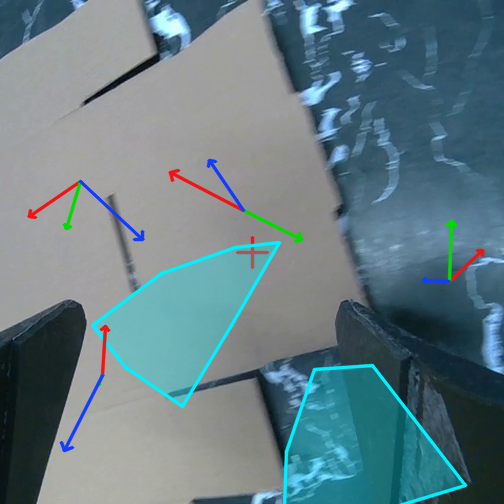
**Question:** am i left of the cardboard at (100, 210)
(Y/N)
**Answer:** N.

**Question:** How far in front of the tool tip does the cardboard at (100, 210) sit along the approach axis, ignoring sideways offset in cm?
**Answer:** ~12.0 centimeters.

